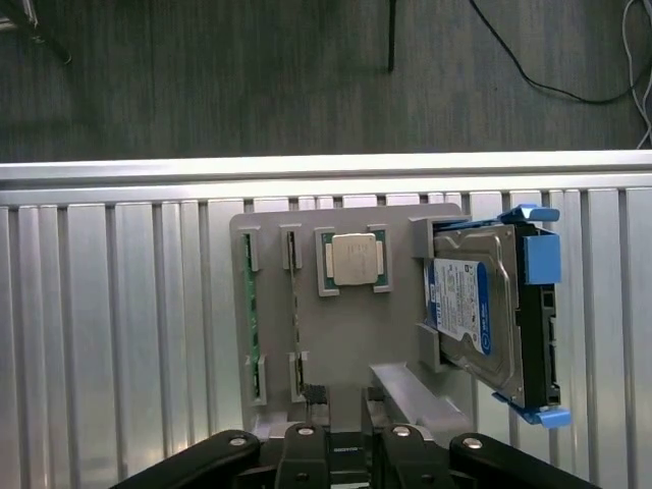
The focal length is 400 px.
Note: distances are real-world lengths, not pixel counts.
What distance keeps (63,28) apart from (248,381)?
4.218 feet

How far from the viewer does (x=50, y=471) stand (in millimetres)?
339

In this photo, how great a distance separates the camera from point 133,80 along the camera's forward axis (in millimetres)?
1149

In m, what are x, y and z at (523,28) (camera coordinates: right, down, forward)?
(0.642, -0.718, 1.287)

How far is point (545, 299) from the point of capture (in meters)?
0.22

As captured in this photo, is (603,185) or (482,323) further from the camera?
(603,185)

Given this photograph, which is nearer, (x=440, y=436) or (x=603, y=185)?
(x=440, y=436)

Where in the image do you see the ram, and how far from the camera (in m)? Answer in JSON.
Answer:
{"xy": [295, 315], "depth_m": 0.346}

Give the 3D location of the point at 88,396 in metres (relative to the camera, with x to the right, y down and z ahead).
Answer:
(-0.204, 0.127, 0.342)

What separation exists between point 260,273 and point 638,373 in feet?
1.25

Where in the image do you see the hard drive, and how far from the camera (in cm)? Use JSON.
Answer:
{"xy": [474, 305], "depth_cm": 26.4}

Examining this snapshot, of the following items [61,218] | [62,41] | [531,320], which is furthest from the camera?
[62,41]

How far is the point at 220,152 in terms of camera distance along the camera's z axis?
117.2cm

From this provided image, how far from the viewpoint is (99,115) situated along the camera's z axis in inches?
44.75

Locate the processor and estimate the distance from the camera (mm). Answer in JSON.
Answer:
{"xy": [351, 258], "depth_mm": 343}

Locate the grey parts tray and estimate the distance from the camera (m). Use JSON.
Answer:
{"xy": [336, 336], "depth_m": 0.354}

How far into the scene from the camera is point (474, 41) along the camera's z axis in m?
1.27

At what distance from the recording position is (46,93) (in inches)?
44.21

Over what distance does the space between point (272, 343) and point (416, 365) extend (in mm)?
131

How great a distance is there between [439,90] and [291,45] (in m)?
0.47

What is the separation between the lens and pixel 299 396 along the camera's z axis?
331mm
